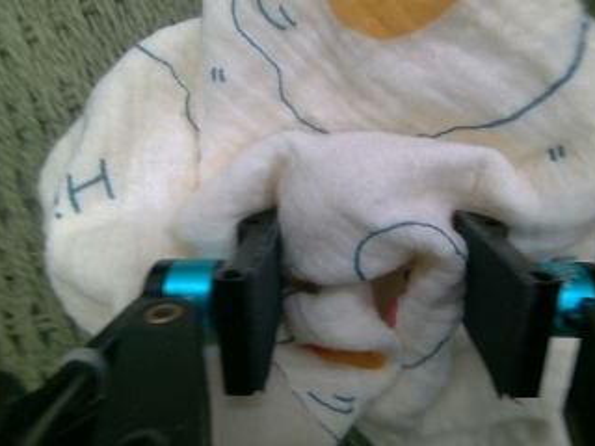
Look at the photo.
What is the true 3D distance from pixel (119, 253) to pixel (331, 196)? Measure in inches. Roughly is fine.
2 inches
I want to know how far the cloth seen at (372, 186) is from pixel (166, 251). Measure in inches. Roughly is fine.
2 inches
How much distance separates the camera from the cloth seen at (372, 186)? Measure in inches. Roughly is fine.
3 inches
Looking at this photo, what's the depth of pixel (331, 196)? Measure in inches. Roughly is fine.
3 inches
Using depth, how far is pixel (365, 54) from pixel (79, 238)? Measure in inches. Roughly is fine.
3 inches
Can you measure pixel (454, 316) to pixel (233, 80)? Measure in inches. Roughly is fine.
3 inches
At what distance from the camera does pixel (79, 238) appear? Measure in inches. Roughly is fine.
4 inches
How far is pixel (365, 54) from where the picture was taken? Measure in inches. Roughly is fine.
4 inches
